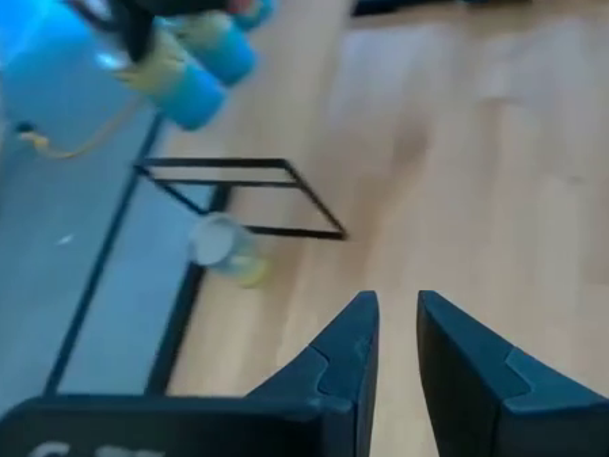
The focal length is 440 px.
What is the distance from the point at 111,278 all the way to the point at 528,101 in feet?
5.741

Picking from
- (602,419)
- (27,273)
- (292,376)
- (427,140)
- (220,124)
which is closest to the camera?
(602,419)

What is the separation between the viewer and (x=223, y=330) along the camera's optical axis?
591 mm

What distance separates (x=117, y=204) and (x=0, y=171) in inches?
38.03

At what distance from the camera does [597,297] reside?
42.0 centimetres

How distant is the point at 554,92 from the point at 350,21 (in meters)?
0.361

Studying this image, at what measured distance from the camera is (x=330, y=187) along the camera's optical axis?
0.614 metres

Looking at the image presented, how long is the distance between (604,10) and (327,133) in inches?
16.26

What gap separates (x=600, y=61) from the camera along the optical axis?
522 mm

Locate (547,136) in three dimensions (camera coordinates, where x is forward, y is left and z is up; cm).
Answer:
(51.2, -30.0, 11.4)

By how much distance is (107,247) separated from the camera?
1.962 metres

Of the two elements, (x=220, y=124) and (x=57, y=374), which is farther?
(x=57, y=374)

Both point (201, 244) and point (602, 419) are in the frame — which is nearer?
point (602, 419)

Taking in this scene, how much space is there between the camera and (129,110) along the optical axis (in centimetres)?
234.1

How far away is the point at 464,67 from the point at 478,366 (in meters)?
0.628

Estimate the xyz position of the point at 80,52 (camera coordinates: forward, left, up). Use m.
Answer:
(2.783, 1.325, 1.053)

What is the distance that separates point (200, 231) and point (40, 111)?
2604mm

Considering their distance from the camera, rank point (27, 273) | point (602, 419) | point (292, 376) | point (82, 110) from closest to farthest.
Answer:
point (602, 419) → point (292, 376) → point (27, 273) → point (82, 110)

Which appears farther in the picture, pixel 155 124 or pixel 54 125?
pixel 54 125

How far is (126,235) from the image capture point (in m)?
1.947

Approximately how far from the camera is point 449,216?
0.524 metres

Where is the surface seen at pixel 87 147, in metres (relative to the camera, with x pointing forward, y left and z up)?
(2.348, 1.086, 0.410)

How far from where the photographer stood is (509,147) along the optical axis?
52.7cm
